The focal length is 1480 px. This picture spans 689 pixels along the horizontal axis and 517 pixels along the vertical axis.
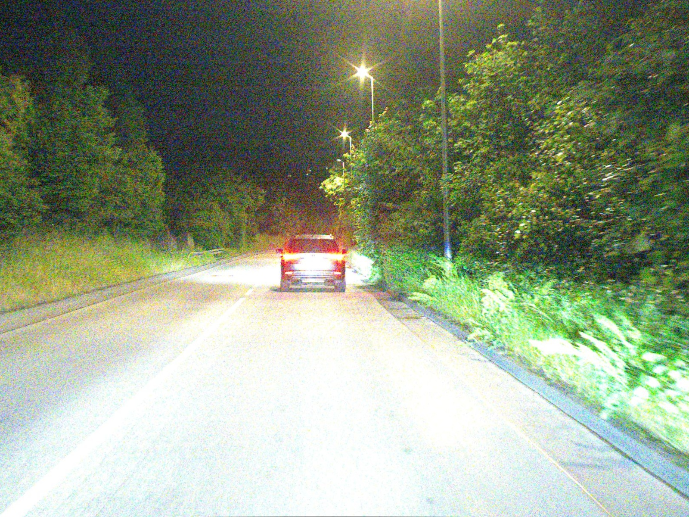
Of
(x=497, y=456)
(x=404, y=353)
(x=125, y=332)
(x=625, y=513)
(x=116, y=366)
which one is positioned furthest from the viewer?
(x=125, y=332)

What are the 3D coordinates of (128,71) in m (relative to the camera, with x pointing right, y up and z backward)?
(-8.20, 7.04, -55.83)

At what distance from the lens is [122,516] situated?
806cm

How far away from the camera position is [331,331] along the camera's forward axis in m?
24.2

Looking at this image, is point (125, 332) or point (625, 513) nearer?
point (625, 513)

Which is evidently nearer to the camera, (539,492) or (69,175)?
(539,492)

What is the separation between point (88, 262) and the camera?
4008 cm

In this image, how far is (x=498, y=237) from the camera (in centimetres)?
2436

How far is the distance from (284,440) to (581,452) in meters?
2.23

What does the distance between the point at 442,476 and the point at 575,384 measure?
4.15m

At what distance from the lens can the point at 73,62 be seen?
42911mm

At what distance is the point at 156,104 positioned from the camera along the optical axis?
57279 mm

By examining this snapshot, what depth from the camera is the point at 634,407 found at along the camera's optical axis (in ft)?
36.1

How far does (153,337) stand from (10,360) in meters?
4.54

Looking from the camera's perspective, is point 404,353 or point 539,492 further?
point 404,353

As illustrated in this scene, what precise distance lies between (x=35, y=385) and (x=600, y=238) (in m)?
6.44

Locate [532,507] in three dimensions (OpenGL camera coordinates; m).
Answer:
(1.08, -1.42, -8.49)

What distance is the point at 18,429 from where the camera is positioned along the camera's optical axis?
456 inches

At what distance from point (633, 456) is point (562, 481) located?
88 cm

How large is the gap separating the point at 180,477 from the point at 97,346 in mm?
11300

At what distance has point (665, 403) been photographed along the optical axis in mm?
10175

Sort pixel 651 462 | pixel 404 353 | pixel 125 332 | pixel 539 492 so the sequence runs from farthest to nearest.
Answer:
pixel 125 332 > pixel 404 353 > pixel 651 462 > pixel 539 492

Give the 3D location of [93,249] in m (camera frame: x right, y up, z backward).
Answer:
(-7.75, 0.28, -45.51)
